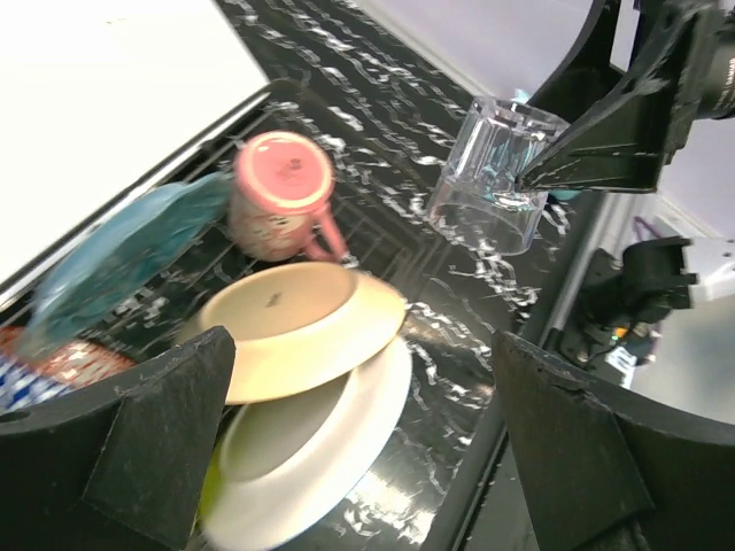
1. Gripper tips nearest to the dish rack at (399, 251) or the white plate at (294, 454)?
the white plate
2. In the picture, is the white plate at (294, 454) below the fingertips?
yes
